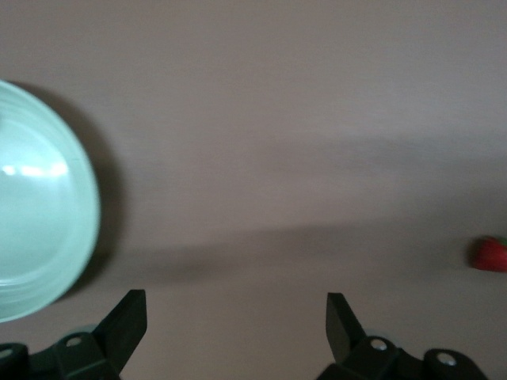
> To slide the red strawberry at 489,257 to the nearest side edge of the photo, which way should it move, right or left?
Right
> Which way does the red strawberry at 489,257 travel if it's shoved inward, toward the photo's middle, right or left?
Left
